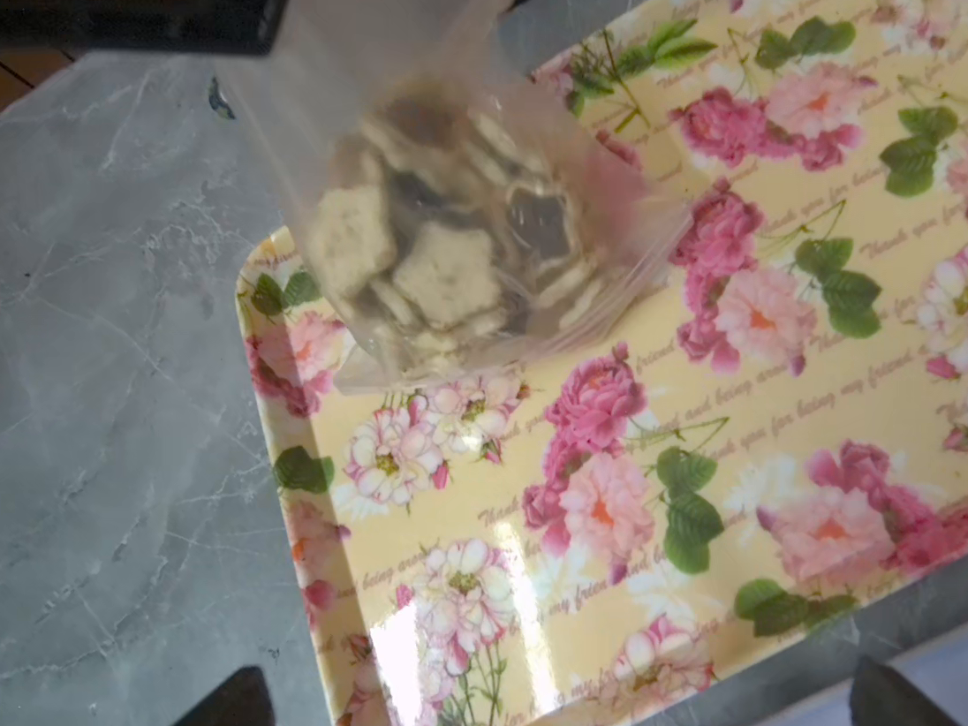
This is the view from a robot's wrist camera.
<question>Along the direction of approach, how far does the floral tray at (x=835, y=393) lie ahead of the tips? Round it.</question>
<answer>10 cm</answer>
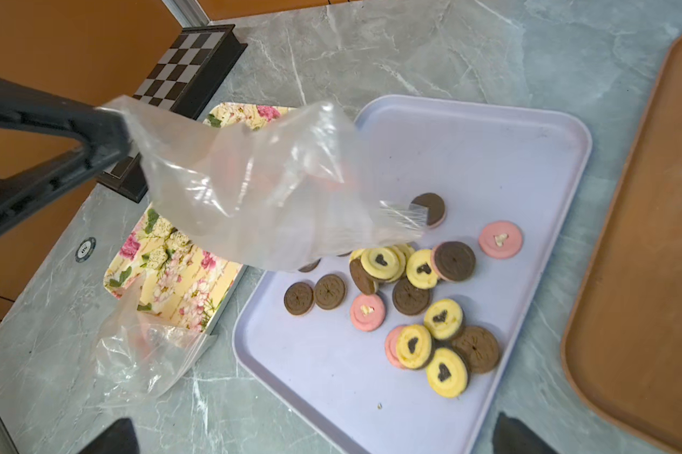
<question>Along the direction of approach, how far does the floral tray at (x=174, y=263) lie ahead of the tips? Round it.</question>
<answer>33 cm</answer>
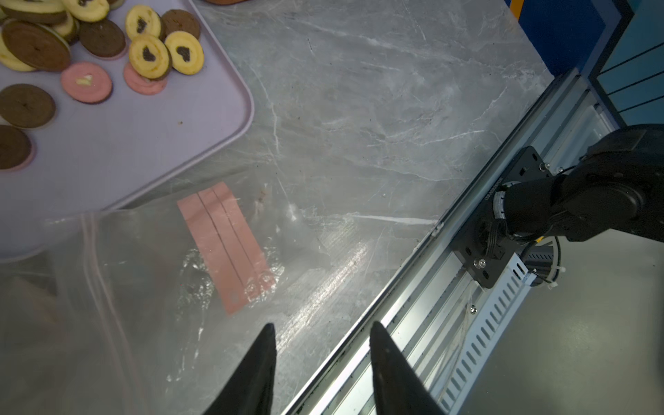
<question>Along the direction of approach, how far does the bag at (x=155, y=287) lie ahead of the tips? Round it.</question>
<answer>7 cm</answer>
